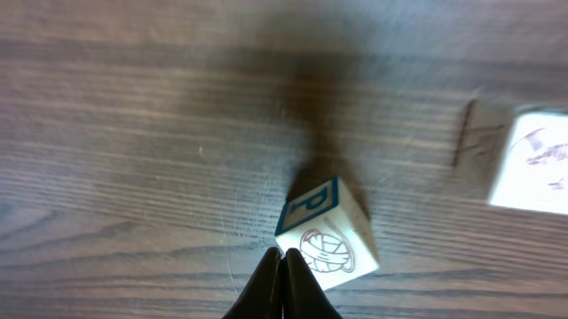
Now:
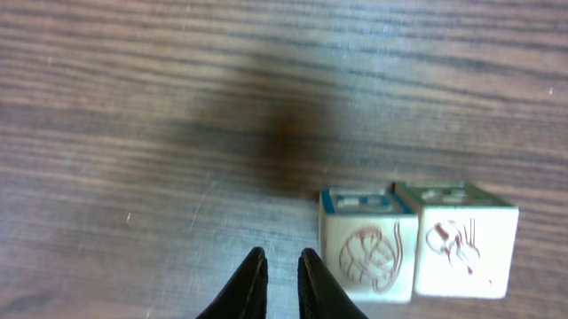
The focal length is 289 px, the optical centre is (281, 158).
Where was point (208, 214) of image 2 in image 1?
[276, 144]
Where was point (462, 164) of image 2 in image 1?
[554, 81]
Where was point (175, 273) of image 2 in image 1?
[245, 201]
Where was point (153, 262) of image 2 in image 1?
[225, 192]
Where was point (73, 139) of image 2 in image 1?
[145, 74]
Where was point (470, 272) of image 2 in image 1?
[565, 186]
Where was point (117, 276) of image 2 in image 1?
[192, 204]
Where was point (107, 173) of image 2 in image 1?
[179, 106]
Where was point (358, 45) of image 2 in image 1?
out of view
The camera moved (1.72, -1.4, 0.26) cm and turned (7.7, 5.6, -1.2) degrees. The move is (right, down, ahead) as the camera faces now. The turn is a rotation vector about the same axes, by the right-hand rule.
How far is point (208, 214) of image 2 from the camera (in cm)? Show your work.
Match in image 1: (276, 144)
Lens distortion: small
Corrected for the turn = (276, 144) rotated by (-7.7, -5.6, 1.2) degrees = (247, 183)
Shift in x = 247 − 208 = 39 px
Pixels from centre = 247 − 281 = -34 px
Depth = (focal length × move right − pixels from centre × move ahead) ÷ shift = (289 × 1.72 − (-34) × 0.26) ÷ 39 = (497.08 − (-8.84)) ÷ 39 = 505.92 ÷ 39 = 13.0 cm
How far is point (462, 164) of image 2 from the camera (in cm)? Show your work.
Match in image 1: (554, 81)
Lens distortion: small
Corrected for the turn = (554, 81) rotated by (-7.7, -5.6, 1.2) degrees = (500, 131)
Shift in x = 500 − 462 = 38 px
Pixels from centre = 500 − 281 = 219 px
Depth = (focal length × move right − pixels from centre × move ahead) ÷ shift = (289 × 1.72 − 219 × 0.26) ÷ 38 = (497.08 − 56.94) ÷ 38 = 440.14 ÷ 38 = 11.6 cm
